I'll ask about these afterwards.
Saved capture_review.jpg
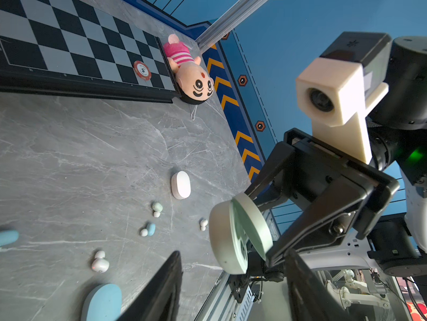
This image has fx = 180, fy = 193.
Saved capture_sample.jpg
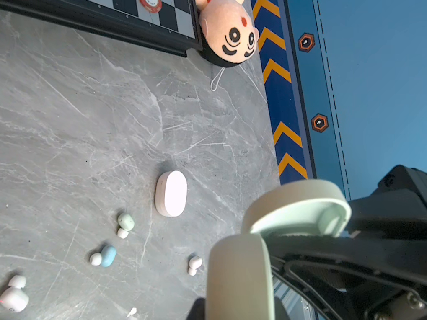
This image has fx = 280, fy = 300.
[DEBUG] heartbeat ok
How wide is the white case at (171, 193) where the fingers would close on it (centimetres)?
Roughly 4.5 centimetres

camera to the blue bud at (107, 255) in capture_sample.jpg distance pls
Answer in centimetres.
Roughly 31.2 centimetres

